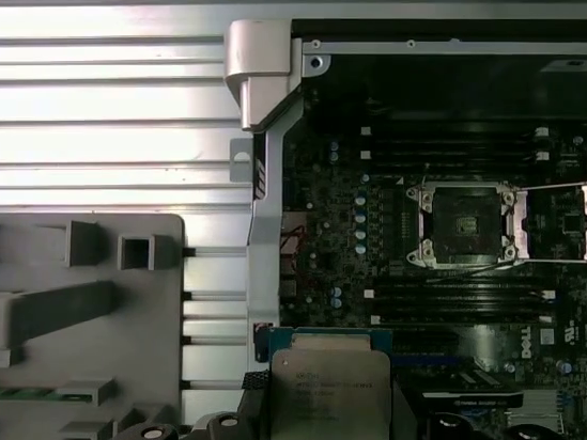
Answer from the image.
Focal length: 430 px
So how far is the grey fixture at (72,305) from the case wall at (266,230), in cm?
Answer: about 19.0 cm
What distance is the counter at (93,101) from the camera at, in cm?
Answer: about 40.2 cm
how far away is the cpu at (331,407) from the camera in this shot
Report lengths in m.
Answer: about 0.149 m
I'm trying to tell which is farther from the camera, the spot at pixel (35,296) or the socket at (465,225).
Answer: the socket at (465,225)
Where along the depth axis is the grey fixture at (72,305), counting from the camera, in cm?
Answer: about 32.0 cm
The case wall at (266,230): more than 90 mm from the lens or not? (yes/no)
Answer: yes
